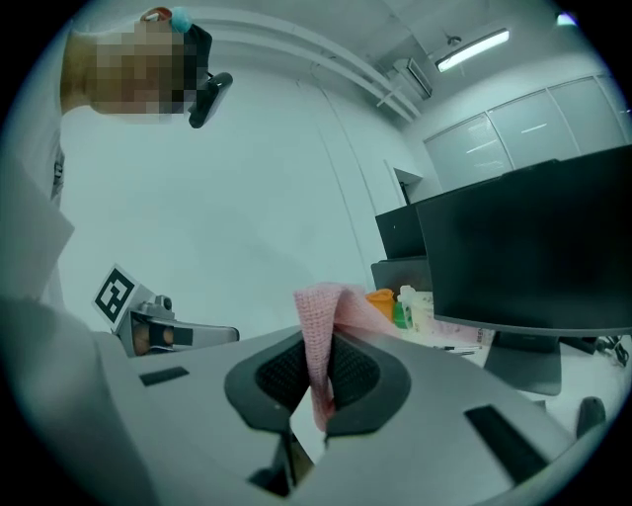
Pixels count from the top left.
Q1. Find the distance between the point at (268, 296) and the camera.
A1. 67.6 cm

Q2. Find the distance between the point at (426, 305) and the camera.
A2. 40.5 cm

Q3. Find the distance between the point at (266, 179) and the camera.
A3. 74.3 cm

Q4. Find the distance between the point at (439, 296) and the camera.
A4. 32.2 cm

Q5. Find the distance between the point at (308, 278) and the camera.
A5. 79.6 cm

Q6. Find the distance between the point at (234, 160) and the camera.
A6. 66.3 cm

